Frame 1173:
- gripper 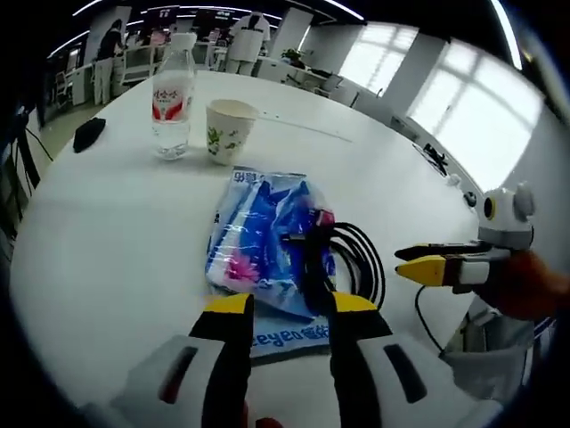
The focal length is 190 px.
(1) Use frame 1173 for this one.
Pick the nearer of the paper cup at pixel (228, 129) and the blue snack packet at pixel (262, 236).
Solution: The blue snack packet
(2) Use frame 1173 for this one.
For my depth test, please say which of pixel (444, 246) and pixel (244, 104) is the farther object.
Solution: Pixel (244, 104)
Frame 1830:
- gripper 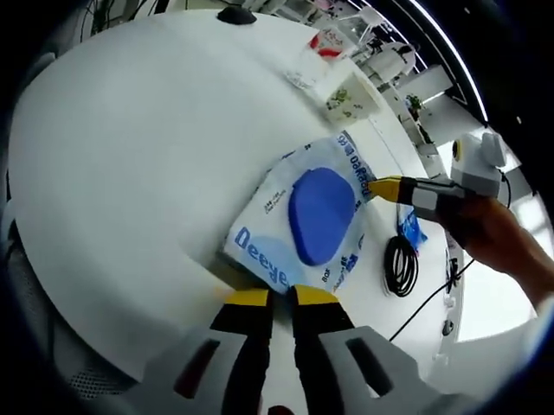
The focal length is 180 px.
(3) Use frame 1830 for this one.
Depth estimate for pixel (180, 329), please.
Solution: ~3.4in
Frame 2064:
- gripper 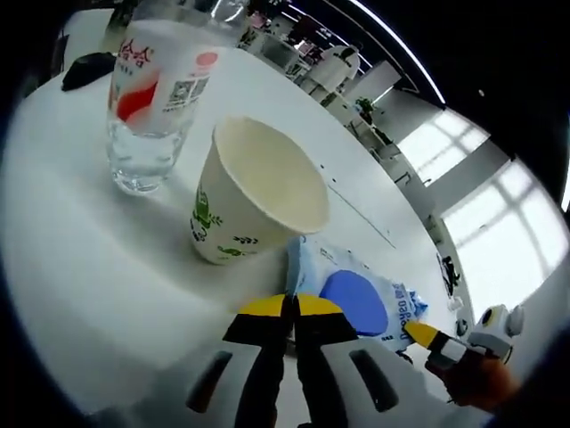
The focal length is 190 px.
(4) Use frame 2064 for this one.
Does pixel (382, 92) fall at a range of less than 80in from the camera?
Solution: No
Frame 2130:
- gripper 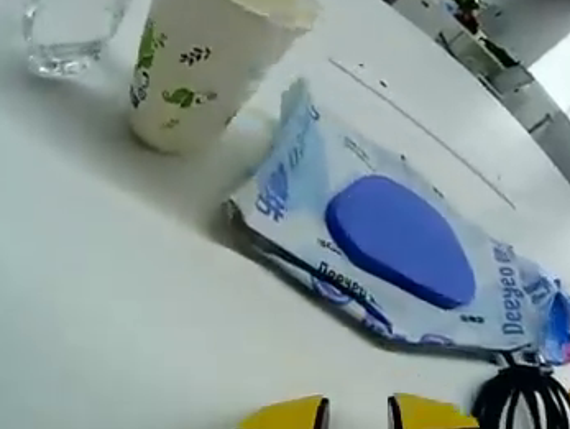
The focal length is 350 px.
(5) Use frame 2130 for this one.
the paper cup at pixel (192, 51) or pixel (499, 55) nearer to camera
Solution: The paper cup at pixel (192, 51)
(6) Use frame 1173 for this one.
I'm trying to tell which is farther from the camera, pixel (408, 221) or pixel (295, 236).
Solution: Pixel (408, 221)
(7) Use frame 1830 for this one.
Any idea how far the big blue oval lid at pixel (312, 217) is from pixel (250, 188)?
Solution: ~2.4in
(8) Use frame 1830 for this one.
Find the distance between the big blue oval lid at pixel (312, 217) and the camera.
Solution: ~6.3in
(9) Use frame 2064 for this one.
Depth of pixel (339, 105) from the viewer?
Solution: ~94.1in
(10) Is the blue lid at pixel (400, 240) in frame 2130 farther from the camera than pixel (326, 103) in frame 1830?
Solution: No
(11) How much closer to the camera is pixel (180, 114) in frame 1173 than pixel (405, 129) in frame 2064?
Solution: 133.6in
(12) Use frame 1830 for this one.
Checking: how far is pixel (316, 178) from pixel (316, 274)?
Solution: ~3.6in
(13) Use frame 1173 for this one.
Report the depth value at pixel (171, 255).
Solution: ~5.8in
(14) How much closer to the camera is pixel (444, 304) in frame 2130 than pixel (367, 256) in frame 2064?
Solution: 3.8in
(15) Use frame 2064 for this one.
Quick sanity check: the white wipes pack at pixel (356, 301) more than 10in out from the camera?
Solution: No
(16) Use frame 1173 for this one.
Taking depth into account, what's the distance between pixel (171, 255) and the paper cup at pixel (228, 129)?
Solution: ~6.2in
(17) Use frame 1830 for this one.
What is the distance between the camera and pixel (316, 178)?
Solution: ~7.0in
